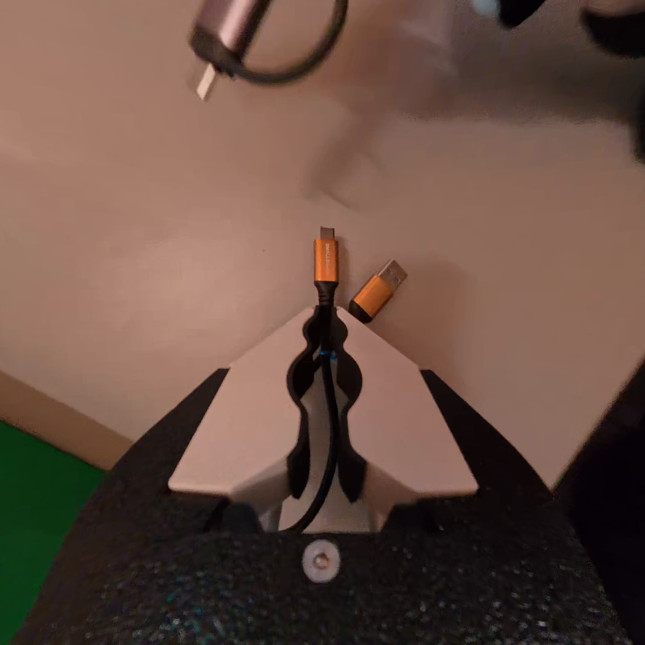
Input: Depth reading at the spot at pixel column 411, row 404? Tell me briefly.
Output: That's 8 cm.
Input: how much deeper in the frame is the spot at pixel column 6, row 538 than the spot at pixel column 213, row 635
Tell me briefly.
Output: Something like 8 cm.
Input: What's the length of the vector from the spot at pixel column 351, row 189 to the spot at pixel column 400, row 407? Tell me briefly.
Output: The distance is about 14 cm.
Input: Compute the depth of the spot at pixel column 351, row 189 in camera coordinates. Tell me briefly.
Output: Close to 18 cm.
